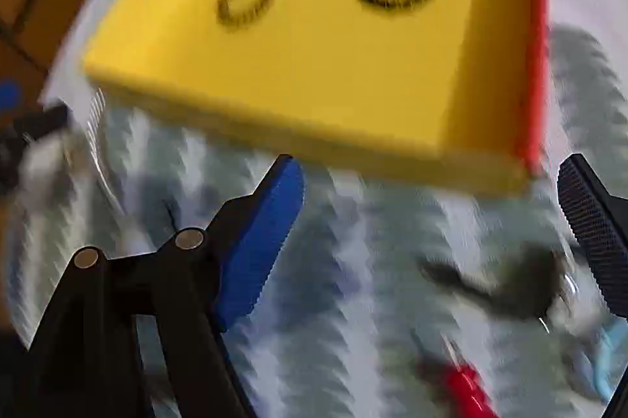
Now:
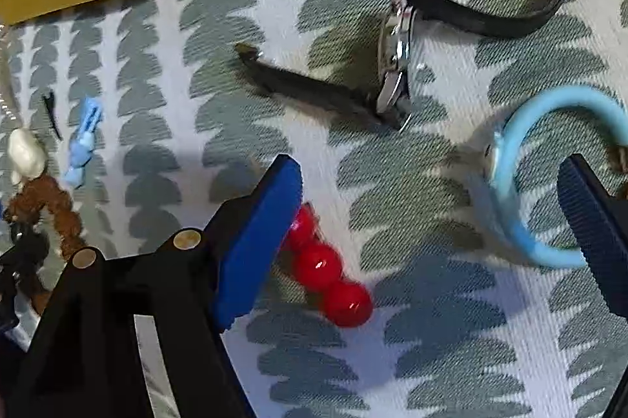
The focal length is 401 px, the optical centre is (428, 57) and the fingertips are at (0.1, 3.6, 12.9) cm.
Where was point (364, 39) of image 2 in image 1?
[527, 267]
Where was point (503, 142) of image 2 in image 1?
[606, 335]
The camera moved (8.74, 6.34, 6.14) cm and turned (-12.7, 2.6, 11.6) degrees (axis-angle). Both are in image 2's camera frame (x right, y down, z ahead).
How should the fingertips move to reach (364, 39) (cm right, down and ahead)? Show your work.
Same point in image 1: (527, 267)
Lens distortion: too large to triangulate
Depth ≈ 15.7 cm
Right of the camera = (x − centre x) × depth ÷ focal length = (364 − 428) × 15.7 ÷ 401 = -2.5 cm
Down from the camera = (y − centre y) × depth ÷ focal length = (39 − 57) × 15.7 ÷ 401 = -0.7 cm
From the fingertips = (right, down, depth) − fingertips = (-2.5, -0.7, 15.7) − (0.1, 3.6, 12.9) = (-2.6, -4.3, 2.8) cm
Between the fingers? no
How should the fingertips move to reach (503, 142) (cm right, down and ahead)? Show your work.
Same point in image 1: (606, 335)
Lens distortion: too large to triangulate
Depth ≈ 12.4 cm
Right of the camera = (x − centre x) × depth ÷ focal length = (503 − 428) × 12.4 ÷ 401 = 2.3 cm
Down from the camera = (y − centre y) × depth ÷ focal length = (142 − 57) × 12.4 ÷ 401 = 2.6 cm
From the fingertips = (right, down, depth) − fingertips = (2.3, 2.6, 12.4) − (0.1, 3.6, 12.9) = (2.2, -1.0, -0.5) cm
Between the fingers? maybe
